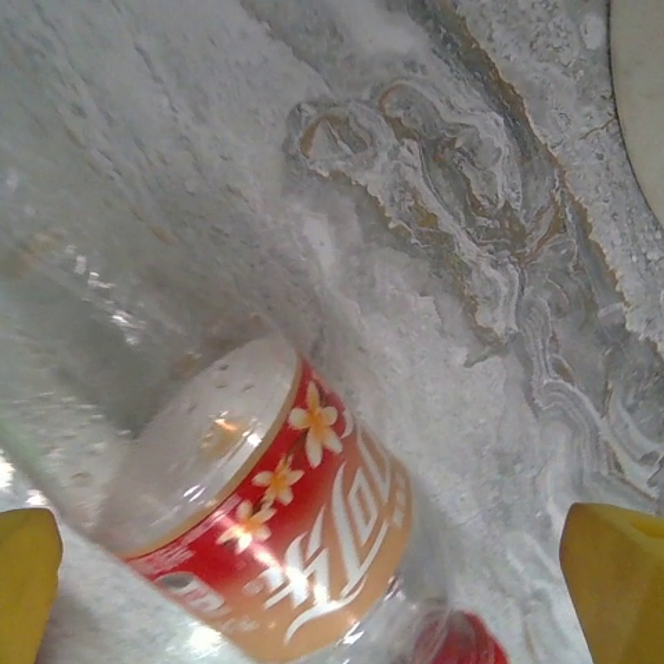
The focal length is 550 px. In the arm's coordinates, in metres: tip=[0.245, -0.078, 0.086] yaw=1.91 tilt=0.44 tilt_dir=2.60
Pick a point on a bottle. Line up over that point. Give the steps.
Bottle: pixel (177, 432)
Spot straight below the gripper: (286, 505)
Gap right in the image ≈ -0.016 m
Gap up in the image ≈ 0.008 m
Image right, in the arm's axes = (cos(yaw), sin(yaw)) = (cos(1.91), sin(1.91)) = (-0.333, 0.943)
Image up, in the arm's axes = (-sin(yaw), cos(yaw)) = (-0.943, -0.333)
Move = gap right · image right + gap up · image up = -0.016 · (-0.333, 0.943) + 0.008 · (-0.943, -0.333) = (-0.002, -0.018) m
Goal = tip + move = (0.245, -0.078) + (-0.002, -0.018) = (0.243, -0.096) m
Distance to move = √((-0.002)² + (-0.018)²) = 0.018 m
Lined up already (within 0.02 m)? 0.018 < 0.02, so yes
